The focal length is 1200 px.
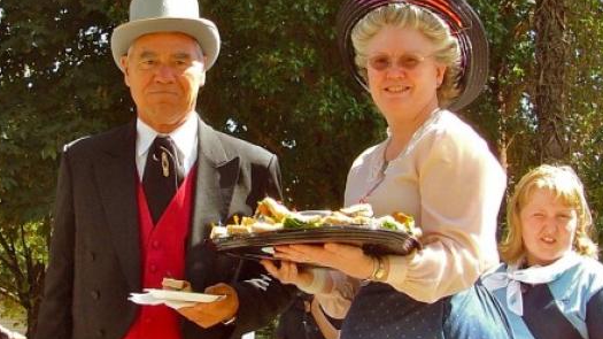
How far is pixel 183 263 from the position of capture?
10.5 feet

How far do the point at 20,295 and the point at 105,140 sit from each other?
17386 mm

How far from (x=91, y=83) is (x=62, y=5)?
3.48 feet

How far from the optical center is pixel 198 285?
3.18m

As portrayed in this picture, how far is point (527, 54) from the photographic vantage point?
13904 mm

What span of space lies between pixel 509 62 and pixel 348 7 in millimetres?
11031

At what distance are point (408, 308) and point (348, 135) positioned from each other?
9810mm

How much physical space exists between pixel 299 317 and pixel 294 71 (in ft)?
13.0

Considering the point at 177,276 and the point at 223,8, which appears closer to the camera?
the point at 177,276

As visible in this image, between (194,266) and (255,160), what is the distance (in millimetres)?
404

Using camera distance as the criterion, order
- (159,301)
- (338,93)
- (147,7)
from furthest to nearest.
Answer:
(338,93)
(147,7)
(159,301)

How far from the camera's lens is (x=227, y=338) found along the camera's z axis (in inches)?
126

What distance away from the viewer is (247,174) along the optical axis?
339 cm

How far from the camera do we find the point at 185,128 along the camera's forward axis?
3.40 meters

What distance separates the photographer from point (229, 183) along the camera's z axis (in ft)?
10.9

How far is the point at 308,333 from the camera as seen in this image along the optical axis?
8170mm

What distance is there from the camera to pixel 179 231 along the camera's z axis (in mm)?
3236

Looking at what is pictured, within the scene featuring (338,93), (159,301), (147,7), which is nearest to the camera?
(159,301)

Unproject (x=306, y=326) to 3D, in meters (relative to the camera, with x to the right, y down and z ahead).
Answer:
(0.03, 1.08, 8.21)

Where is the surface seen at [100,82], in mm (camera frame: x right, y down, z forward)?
(-2180, -947, 12919)

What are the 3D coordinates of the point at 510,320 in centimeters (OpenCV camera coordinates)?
(65, 47, 375)

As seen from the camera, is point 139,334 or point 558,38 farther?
point 558,38

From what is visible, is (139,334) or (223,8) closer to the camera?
(139,334)
